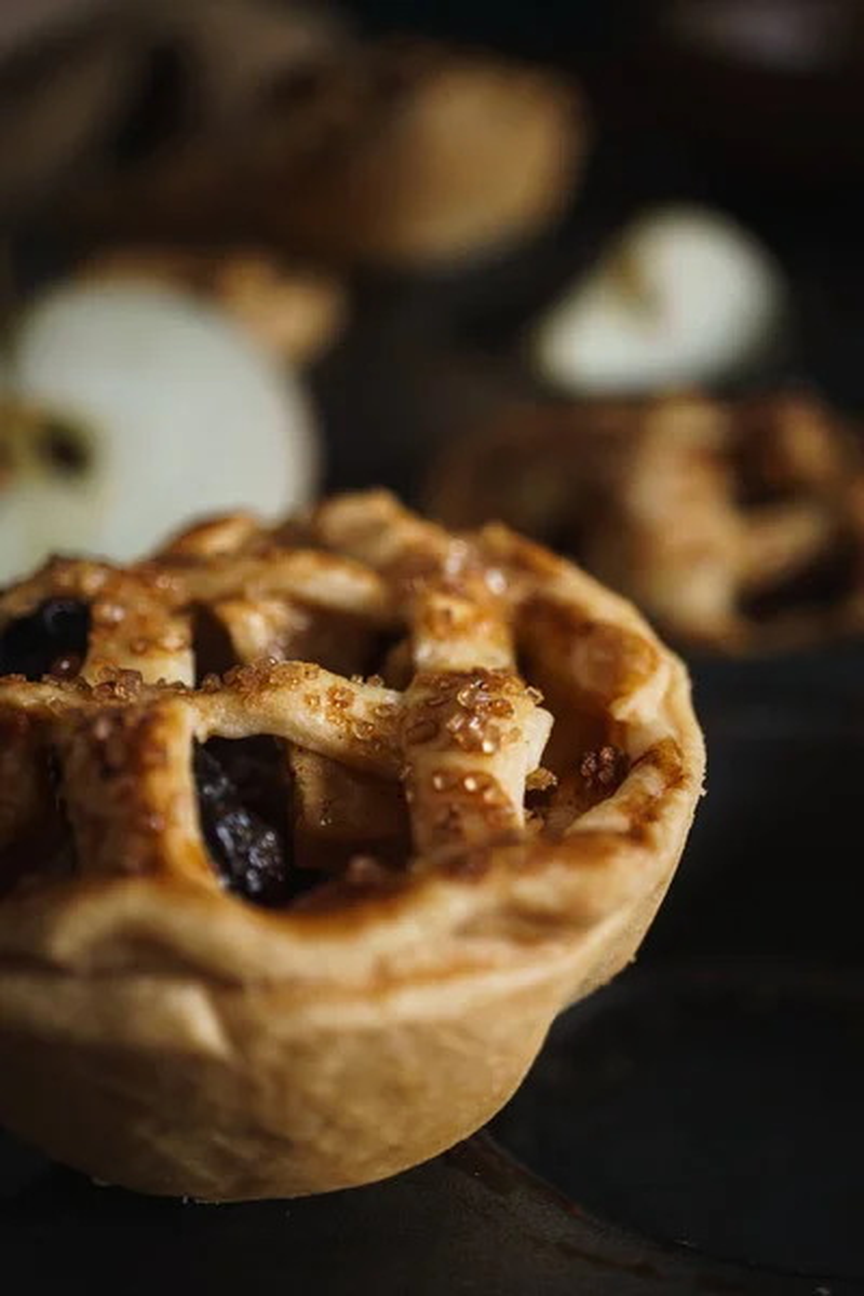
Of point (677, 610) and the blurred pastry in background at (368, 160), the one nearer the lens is point (677, 610).
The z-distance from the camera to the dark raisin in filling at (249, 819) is 25.4 cm.
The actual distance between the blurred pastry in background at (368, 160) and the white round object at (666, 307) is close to 5.7 cm.
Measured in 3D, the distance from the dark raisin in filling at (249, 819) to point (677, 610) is 11.1 cm.
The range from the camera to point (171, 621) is 26.9 cm.
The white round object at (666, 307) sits 43.9 cm from the camera.
